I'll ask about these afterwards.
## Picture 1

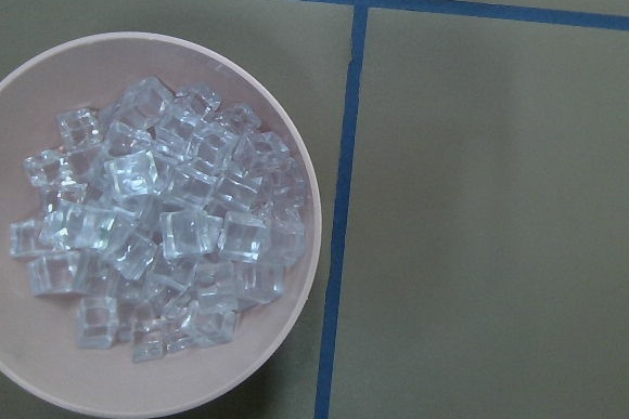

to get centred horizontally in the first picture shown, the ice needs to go right.
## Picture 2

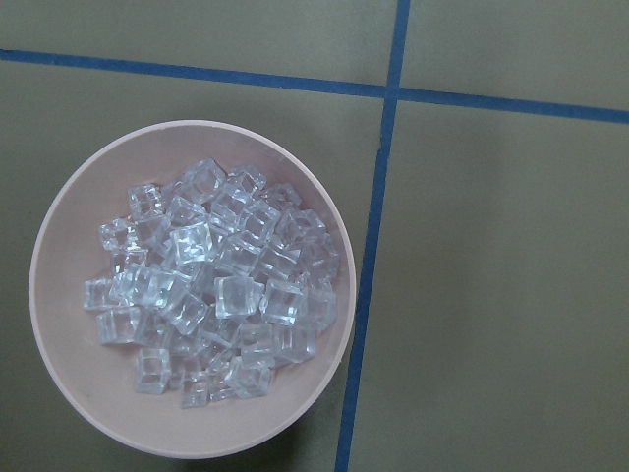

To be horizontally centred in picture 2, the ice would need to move right.
